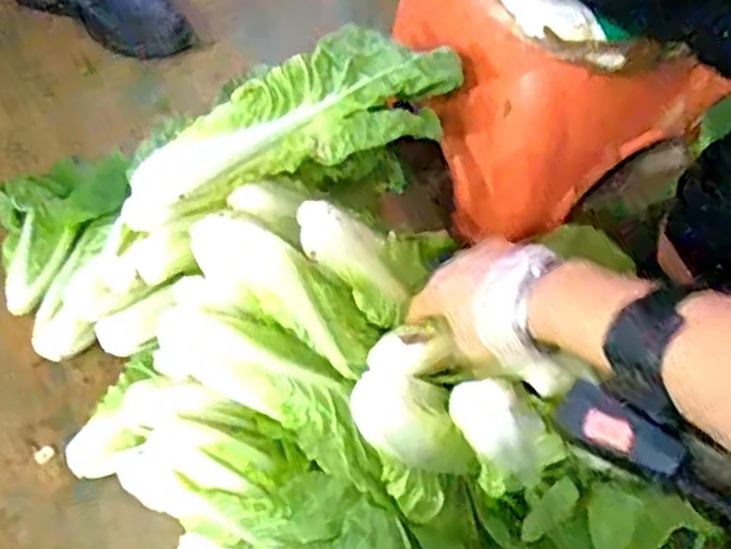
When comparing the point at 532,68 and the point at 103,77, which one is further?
the point at 103,77

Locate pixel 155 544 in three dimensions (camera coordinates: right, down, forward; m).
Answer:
(-0.168, 0.217, 0.603)

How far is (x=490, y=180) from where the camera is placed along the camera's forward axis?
2.208 feet

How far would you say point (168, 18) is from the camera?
0.894 m

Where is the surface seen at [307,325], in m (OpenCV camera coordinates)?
(-0.040, 0.035, 0.518)

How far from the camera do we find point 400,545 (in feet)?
1.688

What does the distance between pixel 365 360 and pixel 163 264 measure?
18.0 centimetres

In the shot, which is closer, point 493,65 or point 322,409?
point 322,409

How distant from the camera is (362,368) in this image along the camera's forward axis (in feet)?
1.773

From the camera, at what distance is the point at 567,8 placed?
0.561m

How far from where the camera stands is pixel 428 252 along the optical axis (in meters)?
0.631

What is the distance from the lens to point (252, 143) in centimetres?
54.1

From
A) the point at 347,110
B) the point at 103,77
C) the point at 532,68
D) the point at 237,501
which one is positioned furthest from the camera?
the point at 103,77

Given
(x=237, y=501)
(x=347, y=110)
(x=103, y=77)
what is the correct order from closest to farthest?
(x=237, y=501), (x=347, y=110), (x=103, y=77)

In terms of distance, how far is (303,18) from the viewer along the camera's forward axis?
0.953 meters

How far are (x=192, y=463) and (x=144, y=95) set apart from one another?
53.6cm

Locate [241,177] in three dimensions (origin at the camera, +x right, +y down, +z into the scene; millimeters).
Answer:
(-88, -69, 534)

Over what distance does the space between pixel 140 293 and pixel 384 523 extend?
0.266 m

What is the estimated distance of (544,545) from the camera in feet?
1.853

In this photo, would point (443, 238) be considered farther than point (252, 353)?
Yes

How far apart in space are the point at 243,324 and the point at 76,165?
0.344 meters

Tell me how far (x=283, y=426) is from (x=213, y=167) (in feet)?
0.634

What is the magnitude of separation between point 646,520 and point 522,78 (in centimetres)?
35.9
